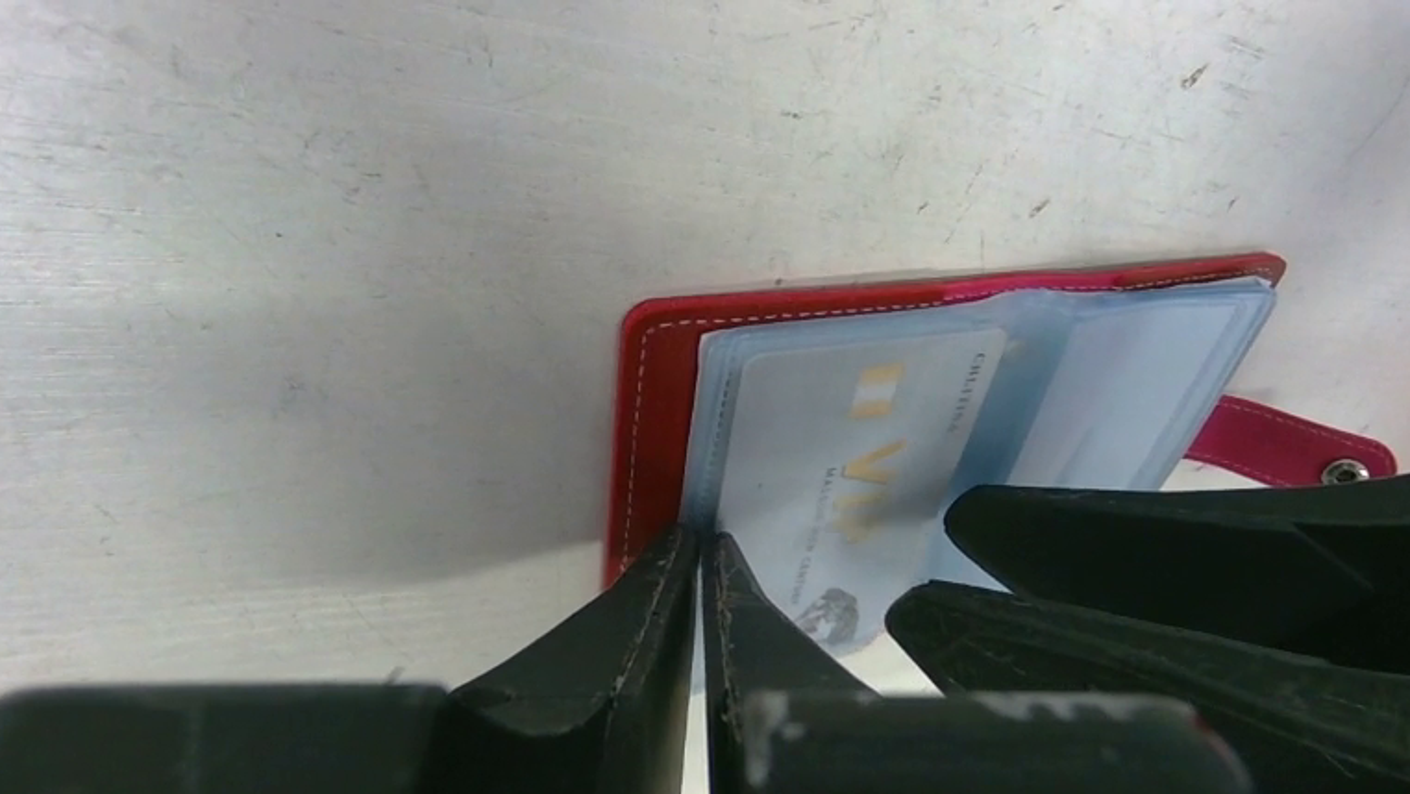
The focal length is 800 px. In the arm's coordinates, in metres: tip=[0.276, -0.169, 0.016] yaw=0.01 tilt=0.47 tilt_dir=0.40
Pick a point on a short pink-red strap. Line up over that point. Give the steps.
Short pink-red strap: at (1261, 443)
Going straight down, the gripper lands at: (679, 513)
Error right in the image ~ 0.161 m
Error up in the image ~ -0.028 m, after correcting for the viewing angle (in raw pixels, the point is above the landing spot)
Image right, in the arm's axes = (cos(yaw), sin(yaw)) = (cos(0.01), sin(0.01)) = (1.000, 0.010)
Image up, in the arm's axes = (-sin(yaw), cos(yaw)) = (-0.010, 1.000)
Move = error right * image right + error up * image up = 0.161 * (1.000, 0.010) + (-0.028) * (-0.010, 1.000) = (0.161, -0.026) m
New position = tip + move = (0.276, -0.169) + (0.161, -0.026) = (0.437, -0.195) m
Distance to move = sqrt(0.161**2 + (-0.026)**2) = 0.163 m
Lined up already (within 0.02 m)? 0.163 >= 0.02, so no
